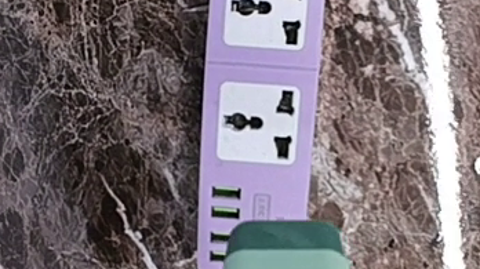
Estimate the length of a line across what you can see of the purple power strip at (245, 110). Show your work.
Actual span ≈ 4.8 cm
Opposite edges: (203, 107), (315, 115)
Span in the image = √((315 − 203)² + (115 − 107)²) = 112 px
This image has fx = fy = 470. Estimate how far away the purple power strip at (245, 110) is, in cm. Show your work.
Distance from the camera = focal length × actual span / span in the image = 470 × 4.8 / 112 = 20.1 cm
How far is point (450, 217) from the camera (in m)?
0.242
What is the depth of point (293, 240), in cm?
10.3
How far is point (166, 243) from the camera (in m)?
0.243
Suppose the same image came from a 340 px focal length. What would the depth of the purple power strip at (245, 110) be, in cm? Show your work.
Distance from the camera = focal length × actual span / span in the image = 340 × 4.8 / 112 = 14.6 cm
